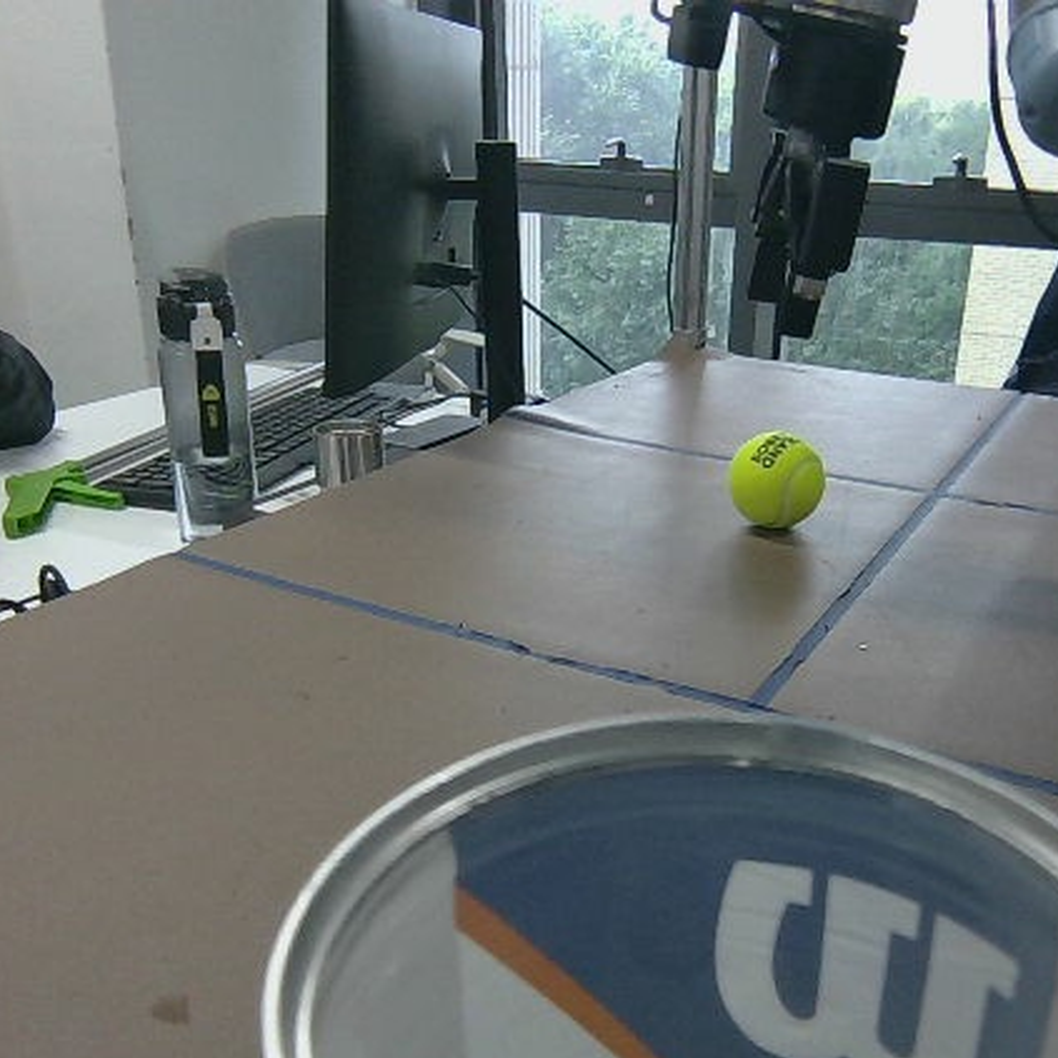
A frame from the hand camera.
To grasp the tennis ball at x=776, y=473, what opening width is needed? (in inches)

2.6

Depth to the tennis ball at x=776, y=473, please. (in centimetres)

78.3

